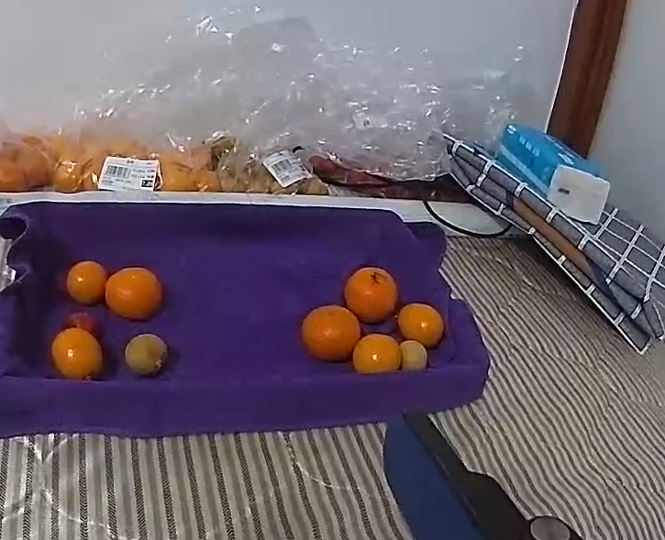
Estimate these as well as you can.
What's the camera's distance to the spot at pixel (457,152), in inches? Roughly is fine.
I'd estimate 23 inches.

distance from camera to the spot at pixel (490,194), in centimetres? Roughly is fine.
Around 58 centimetres.

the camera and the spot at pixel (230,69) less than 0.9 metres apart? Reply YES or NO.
YES

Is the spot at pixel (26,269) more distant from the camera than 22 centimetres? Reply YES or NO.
YES

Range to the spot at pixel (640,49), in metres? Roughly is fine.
I'd say 0.68 metres.

